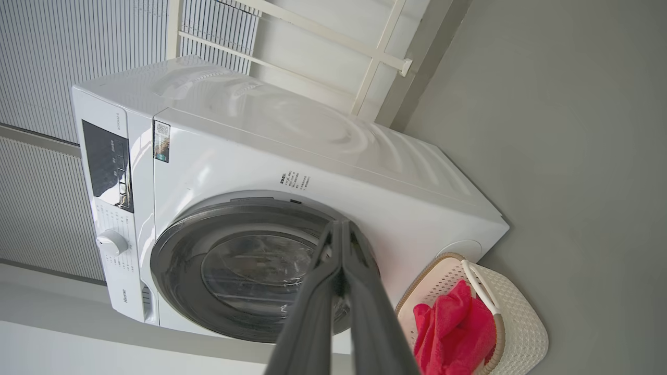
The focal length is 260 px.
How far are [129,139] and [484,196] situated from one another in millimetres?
768

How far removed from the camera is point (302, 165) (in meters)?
0.434

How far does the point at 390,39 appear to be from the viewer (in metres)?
1.234

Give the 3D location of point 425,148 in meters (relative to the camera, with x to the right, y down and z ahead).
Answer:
(0.309, -0.199, 0.847)

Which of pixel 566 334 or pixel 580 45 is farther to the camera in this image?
pixel 580 45

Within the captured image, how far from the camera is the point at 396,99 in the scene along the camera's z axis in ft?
4.035

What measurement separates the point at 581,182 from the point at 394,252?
365mm

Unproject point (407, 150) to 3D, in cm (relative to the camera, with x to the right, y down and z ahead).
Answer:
(21.9, -16.9, 74.0)

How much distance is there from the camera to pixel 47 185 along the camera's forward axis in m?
1.556

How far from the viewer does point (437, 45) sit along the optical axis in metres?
1.042

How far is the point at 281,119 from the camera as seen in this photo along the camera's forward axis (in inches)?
22.19

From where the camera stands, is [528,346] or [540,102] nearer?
[528,346]

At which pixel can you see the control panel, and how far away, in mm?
(107, 167), 425 mm

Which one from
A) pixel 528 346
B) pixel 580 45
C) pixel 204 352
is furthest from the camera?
pixel 204 352

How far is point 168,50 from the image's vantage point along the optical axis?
1.119 m

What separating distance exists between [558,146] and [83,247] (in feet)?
8.957

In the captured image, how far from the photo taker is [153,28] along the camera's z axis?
3.867ft

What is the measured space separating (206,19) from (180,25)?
0.129 m
